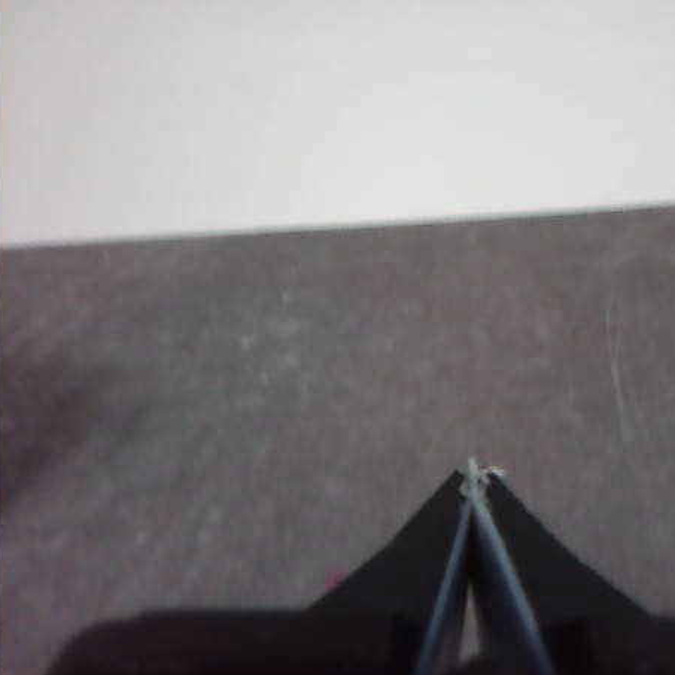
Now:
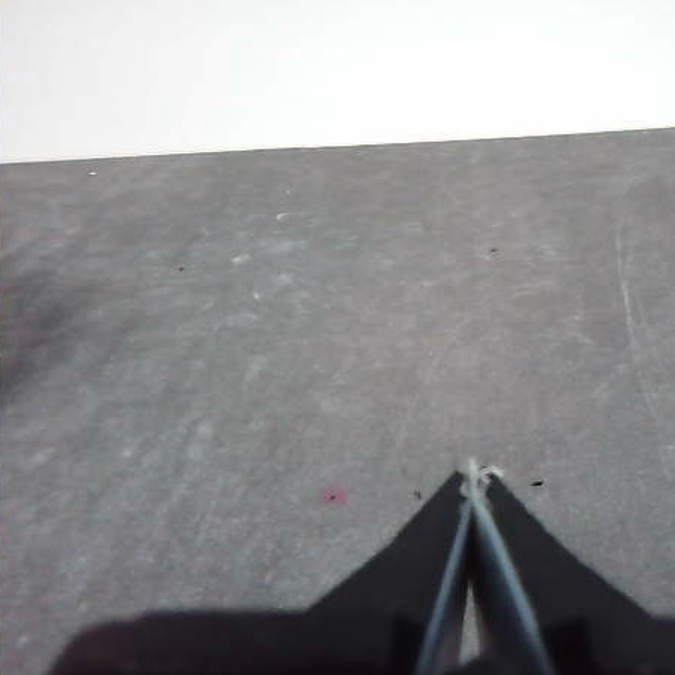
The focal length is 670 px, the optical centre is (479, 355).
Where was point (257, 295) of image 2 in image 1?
[264, 378]
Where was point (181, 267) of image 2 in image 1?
[191, 350]
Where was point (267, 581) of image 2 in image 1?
hidden
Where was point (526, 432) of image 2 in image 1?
hidden
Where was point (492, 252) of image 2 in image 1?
[488, 332]
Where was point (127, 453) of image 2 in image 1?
[140, 538]
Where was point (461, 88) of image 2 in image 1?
[457, 173]
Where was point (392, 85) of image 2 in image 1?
[393, 171]
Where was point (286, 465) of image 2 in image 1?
[292, 549]
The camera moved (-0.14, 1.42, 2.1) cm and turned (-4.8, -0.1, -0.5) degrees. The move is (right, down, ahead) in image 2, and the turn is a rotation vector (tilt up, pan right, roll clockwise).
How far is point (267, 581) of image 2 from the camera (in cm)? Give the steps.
In image 1: hidden, so can't triangulate
Depth ≈ 25.3 cm
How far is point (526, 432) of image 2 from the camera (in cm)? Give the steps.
In image 1: hidden, so can't triangulate
Depth ≈ 32.0 cm
